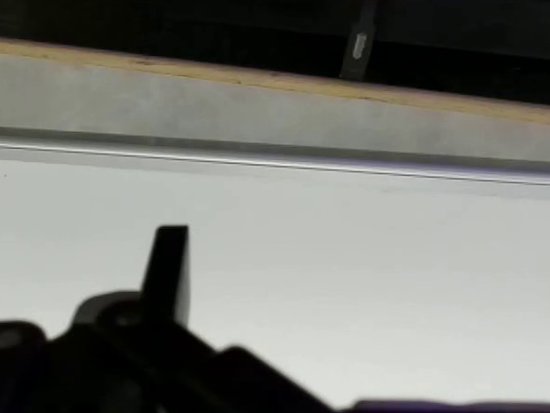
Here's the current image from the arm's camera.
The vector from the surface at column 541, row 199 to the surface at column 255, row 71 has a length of 22.0 centimetres.
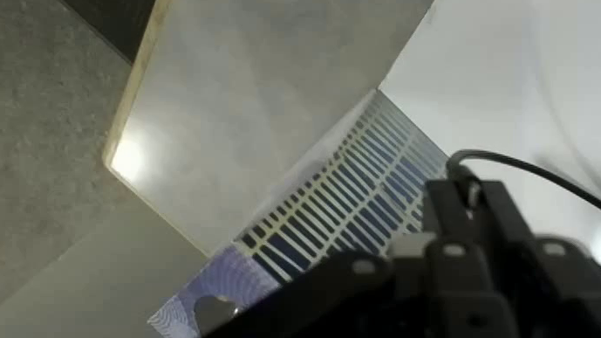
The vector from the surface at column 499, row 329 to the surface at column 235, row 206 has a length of 40.5 centimetres.
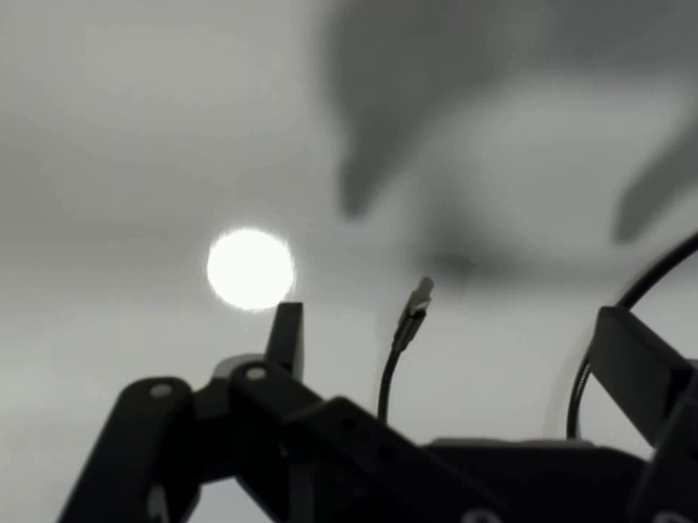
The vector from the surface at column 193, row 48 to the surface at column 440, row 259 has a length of 10.9 centimetres.
